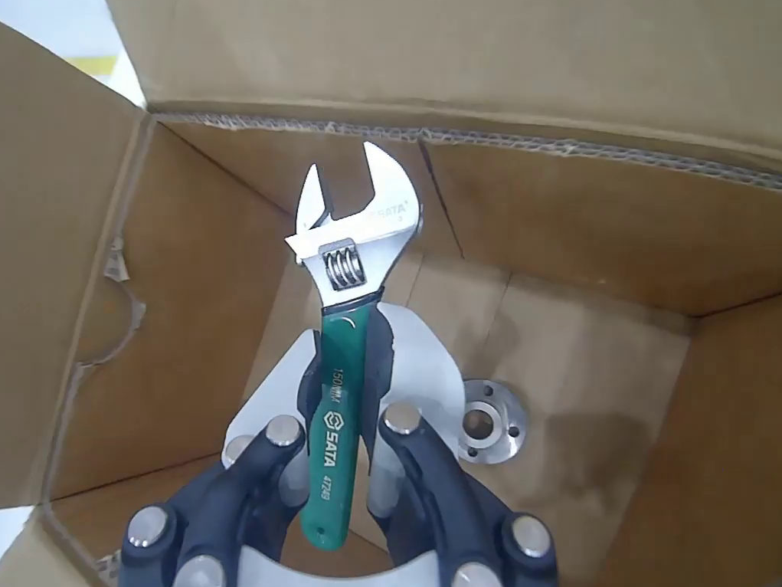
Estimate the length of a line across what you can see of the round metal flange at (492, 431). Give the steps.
True span ≈ 5.4 cm
Opposite edges: (490, 464), (497, 382)
Apparent span = √((497 − 490)² + (464 − 382)²) = 82 px
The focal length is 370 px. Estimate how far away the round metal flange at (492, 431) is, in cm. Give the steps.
Distance = focal length × true span ÷ apparent span = 370 × 5.4 ÷ 82 = 24.4 cm
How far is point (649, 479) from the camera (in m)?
0.198
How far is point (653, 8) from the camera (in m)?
0.077
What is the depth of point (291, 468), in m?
0.086
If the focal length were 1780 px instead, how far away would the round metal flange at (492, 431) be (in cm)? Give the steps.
Distance = focal length × true span ÷ apparent span = 1780 × 5.4 ÷ 82 = 117.2 cm
